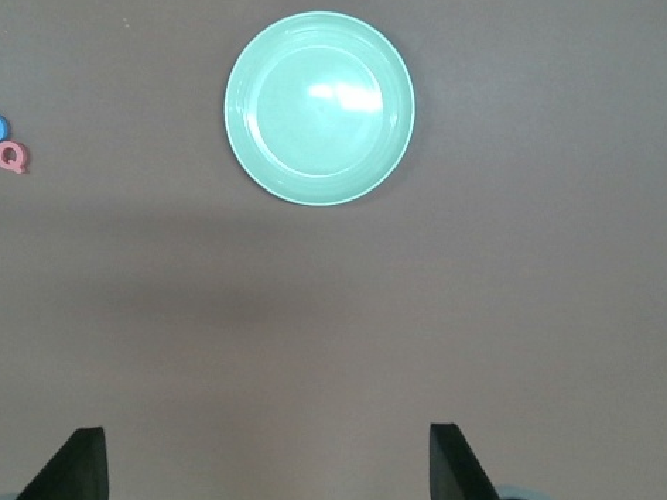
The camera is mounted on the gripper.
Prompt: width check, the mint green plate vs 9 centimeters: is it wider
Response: yes

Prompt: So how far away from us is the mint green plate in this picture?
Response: 59 centimeters

